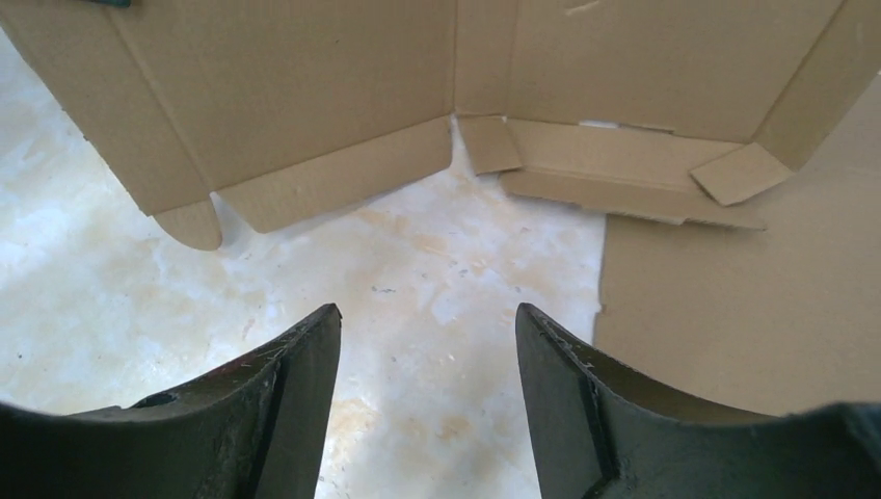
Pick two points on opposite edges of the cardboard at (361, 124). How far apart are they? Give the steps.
Physical size: about 31.2 cm
Edges: (78, 124), (833, 124)
Size in the image = 833 - 78 = 755 px
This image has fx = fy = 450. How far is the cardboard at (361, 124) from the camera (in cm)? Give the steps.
Depth = focal length * physical size / size in the image = 450 * 31.2 / 755 = 18.6 cm
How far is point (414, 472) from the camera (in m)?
0.198
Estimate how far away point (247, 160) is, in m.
0.208
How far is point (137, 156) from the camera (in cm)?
18.1
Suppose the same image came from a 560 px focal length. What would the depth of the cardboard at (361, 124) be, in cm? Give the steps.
Depth = focal length * physical size / size in the image = 560 * 31.2 / 755 = 23.1 cm
